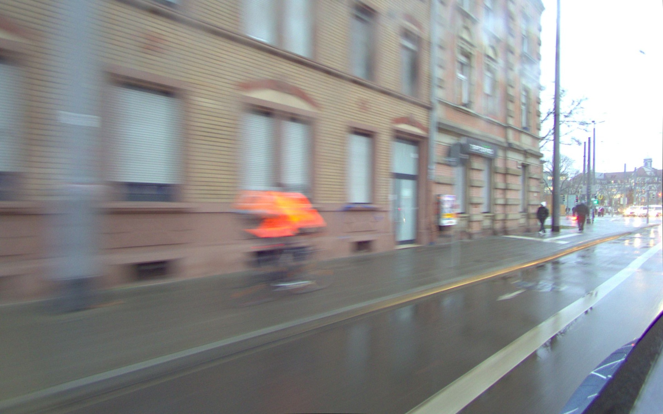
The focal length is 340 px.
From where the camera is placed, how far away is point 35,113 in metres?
4.85

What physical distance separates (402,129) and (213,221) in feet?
21.2

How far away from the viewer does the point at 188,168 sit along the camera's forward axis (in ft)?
20.4

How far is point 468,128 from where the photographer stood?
43.0 ft

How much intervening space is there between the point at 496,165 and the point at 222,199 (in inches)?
505

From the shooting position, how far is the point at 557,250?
37.1 ft

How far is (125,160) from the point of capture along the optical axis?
575 centimetres

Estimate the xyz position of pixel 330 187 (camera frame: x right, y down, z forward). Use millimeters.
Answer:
(93, -373, 8538)

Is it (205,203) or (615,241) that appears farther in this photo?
(615,241)

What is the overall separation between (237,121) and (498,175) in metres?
12.5

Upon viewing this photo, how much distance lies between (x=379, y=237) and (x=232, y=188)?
15.0 ft

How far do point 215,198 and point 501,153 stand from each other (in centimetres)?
1335

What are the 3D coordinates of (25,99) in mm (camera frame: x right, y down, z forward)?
(-4175, -1376, 4743)

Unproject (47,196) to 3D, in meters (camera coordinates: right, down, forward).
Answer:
(-3.95, -0.09, 4.85)

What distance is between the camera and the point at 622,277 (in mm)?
7461

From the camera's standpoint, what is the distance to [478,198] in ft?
44.9

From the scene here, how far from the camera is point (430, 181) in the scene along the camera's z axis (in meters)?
11.4

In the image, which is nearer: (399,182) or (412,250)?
(412,250)

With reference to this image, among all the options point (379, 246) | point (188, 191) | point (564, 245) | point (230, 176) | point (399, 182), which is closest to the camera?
point (188, 191)

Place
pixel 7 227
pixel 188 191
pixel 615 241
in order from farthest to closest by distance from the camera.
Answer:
pixel 615 241
pixel 188 191
pixel 7 227

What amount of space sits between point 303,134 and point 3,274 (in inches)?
226

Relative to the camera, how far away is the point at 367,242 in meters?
9.76

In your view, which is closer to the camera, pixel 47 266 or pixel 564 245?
pixel 47 266
